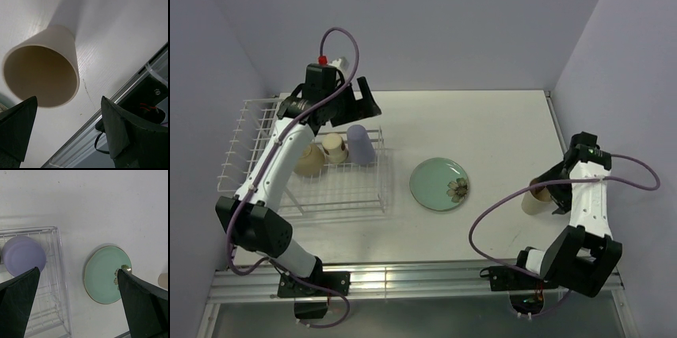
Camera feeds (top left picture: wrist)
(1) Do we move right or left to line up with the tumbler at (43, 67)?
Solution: Left
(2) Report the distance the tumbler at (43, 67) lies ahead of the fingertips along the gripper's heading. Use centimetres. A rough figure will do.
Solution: Roughly 9 centimetres
